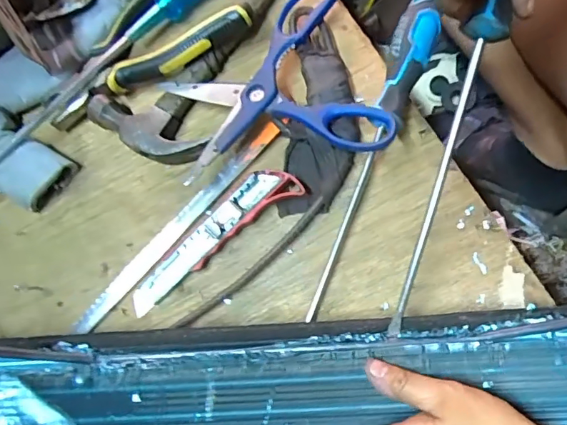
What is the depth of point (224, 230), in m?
0.354
